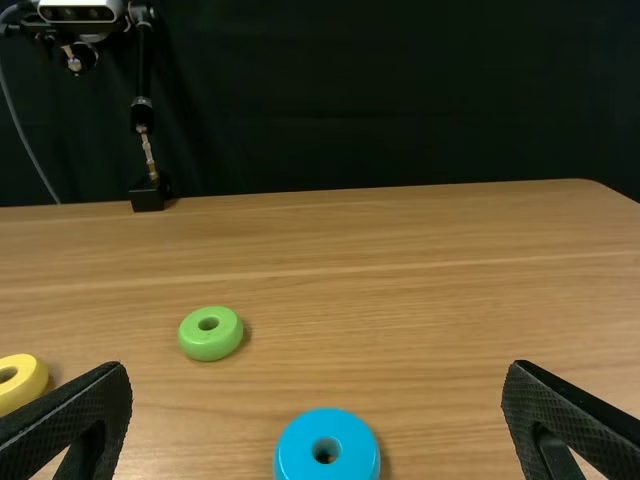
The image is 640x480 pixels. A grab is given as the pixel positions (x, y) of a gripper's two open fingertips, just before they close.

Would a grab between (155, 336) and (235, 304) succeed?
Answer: No

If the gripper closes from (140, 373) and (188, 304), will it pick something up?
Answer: No

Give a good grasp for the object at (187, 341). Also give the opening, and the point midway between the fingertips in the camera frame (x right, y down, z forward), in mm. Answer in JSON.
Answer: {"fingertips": [[168, 351], [255, 327]], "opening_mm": 74, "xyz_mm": [-86, 83, 330]}

